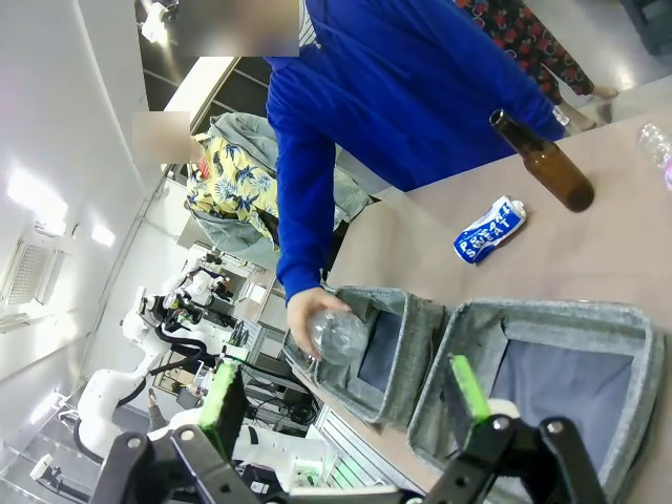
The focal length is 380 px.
Depth check: which is nearer the camera, the spot at pixel (281, 395) or the spot at pixel (302, 231)? Answer in a sentence.
Answer: The spot at pixel (281, 395) and the spot at pixel (302, 231) differ in depth, and the closer of them is the spot at pixel (302, 231).
The spot at pixel (50, 320) is how far from the camera? Answer in a sentence.
Answer: Looking through the camera, the spot at pixel (50, 320) is about 3.1 meters away.
I'd like the distance from the camera to the spot at pixel (553, 156). Answer in a sentence.
Answer: The spot at pixel (553, 156) is at a depth of 0.4 meters.
How far is the spot at pixel (281, 395) away from the spot at pixel (50, 320)? Answer in a sentence.
Answer: In the real scene, the spot at pixel (281, 395) and the spot at pixel (50, 320) are separated by 2.6 meters, point to point.
Range to the spot at pixel (224, 248)? Answer in a sentence.
Answer: The depth of the spot at pixel (224, 248) is 1.5 meters.
